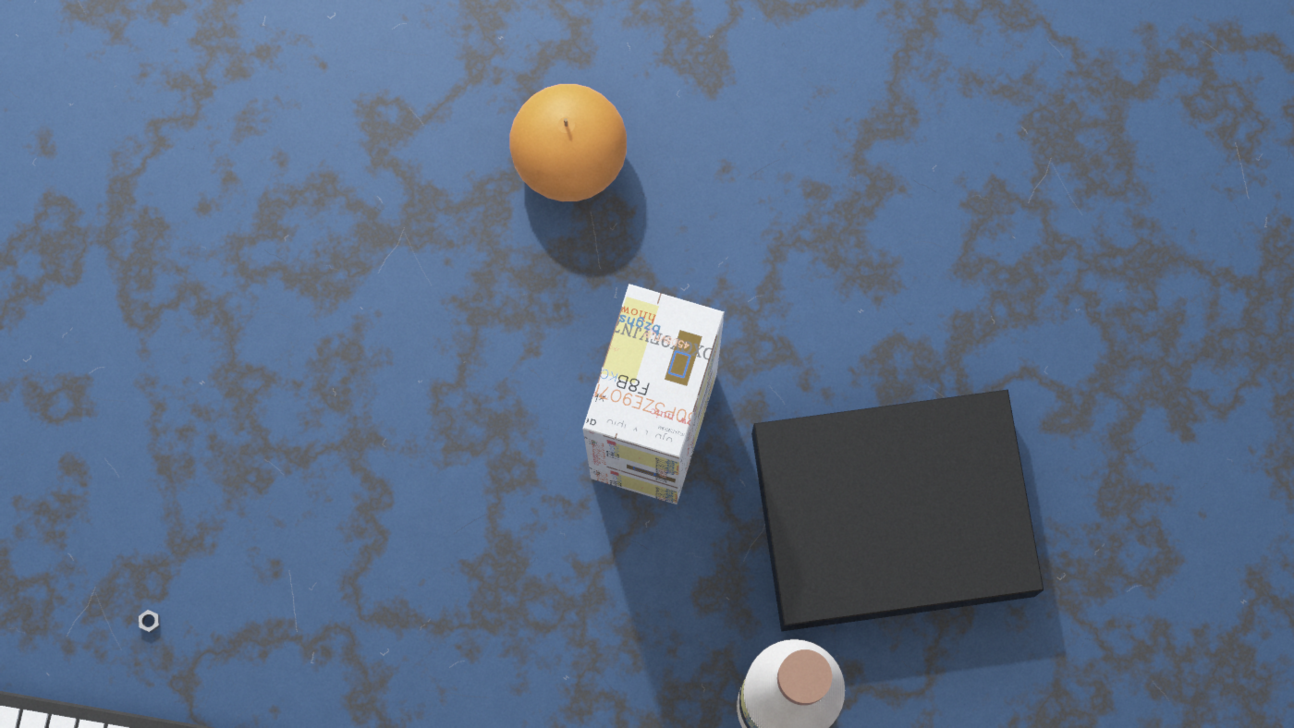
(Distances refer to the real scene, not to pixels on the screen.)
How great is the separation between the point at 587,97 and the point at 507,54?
0.348 feet

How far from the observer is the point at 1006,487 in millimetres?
1437

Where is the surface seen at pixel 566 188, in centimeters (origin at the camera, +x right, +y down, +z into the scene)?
(-5.5, -11.9, 146.9)

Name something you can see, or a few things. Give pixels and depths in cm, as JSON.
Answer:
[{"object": "nut", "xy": [144, 616], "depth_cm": 145.2}, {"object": "box", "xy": [896, 510], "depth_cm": 143.4}]

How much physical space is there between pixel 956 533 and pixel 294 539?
44.3cm

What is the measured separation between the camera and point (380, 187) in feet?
5.00

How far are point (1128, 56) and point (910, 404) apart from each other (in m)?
0.31

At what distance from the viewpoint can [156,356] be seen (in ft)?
4.91

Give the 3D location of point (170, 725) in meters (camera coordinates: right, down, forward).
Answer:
(-0.312, 0.237, 1.427)

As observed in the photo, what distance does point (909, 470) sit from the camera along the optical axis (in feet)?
4.72

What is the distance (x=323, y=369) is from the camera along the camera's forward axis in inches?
58.86

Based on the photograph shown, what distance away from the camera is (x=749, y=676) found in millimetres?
1306

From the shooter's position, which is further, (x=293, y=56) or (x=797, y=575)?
(x=293, y=56)

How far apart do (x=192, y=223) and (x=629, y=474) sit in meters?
0.37

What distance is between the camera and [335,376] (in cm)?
149.4

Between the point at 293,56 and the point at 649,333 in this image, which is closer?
the point at 649,333

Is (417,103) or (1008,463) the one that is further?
(417,103)

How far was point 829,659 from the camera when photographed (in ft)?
4.27
